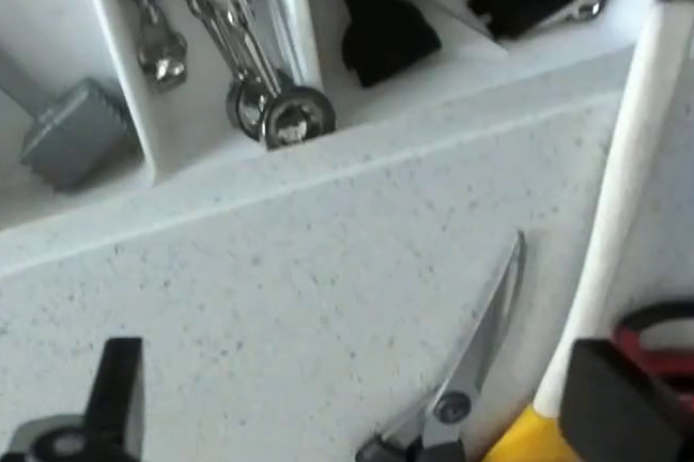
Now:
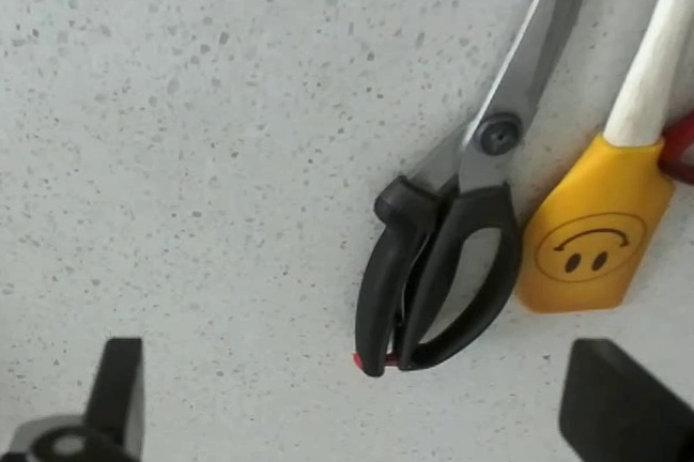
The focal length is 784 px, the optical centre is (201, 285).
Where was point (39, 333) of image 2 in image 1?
out of view
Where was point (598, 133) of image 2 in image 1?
[529, 405]
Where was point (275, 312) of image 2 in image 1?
out of view
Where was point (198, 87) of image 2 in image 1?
[217, 378]
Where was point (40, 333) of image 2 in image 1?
out of view
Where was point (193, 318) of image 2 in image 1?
out of view
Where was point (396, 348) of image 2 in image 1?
out of view
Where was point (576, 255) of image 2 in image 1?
out of view
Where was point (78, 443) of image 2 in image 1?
on the gripper
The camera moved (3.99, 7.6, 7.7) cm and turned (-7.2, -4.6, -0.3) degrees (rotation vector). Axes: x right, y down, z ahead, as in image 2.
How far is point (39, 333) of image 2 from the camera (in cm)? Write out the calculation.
Match in image 1: out of view, so can't triangulate
Depth ≈ 39.8 cm
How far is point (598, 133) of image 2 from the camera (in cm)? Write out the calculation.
Match in image 1: (529, 405)
Lens distortion: small
Without the rotation = (529, 405) rotated by (7.2, 4.6, 0.3) degrees = (601, 310)
Parallax in y = 310 - 133 = 177 px
Pixels from centre = 310 - 285 = 25 px
Depth = (focal length * move down - pixels from centre * move ahead) / parallax = (784 * 7.6 - 25 * 7.7) / 177 = (5958.4 - 192.5) / 177 = 5765.9 / 177 = 32.6 cm
